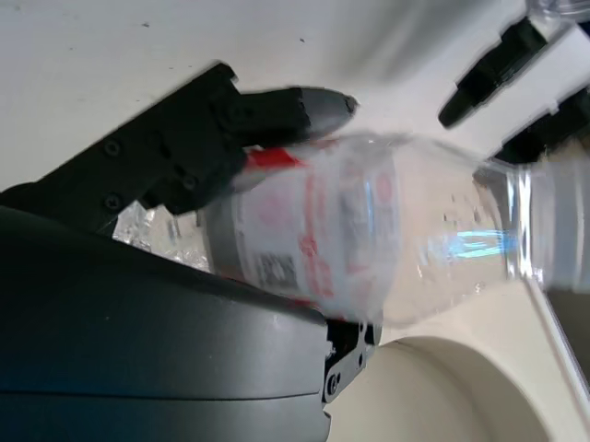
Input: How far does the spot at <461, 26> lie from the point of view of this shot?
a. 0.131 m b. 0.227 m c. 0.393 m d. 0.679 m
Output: b
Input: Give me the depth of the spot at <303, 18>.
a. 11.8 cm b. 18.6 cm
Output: b
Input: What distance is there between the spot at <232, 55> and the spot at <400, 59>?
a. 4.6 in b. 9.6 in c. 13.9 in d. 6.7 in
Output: a
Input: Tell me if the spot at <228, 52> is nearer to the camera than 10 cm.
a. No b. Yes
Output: a
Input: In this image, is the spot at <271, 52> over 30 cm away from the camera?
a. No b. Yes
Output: a
